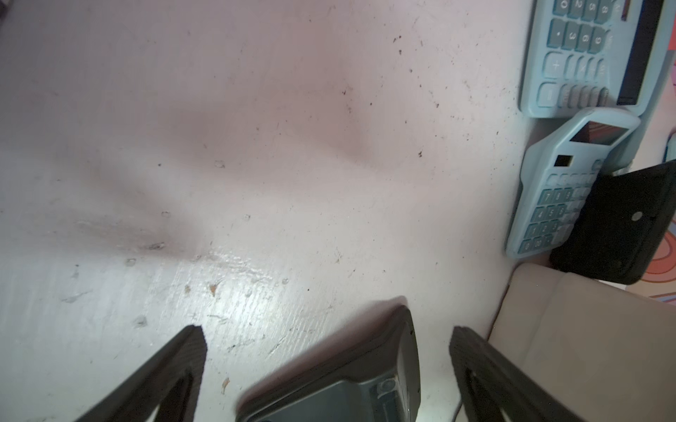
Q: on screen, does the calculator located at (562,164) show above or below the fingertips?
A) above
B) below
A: A) above
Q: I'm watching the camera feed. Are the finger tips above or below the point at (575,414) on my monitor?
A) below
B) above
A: B) above
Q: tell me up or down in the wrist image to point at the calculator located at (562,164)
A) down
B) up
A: B) up
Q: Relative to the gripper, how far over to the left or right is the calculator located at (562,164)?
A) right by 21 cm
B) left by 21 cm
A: A) right by 21 cm
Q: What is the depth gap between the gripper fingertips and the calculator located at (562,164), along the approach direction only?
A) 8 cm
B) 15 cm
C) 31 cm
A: B) 15 cm
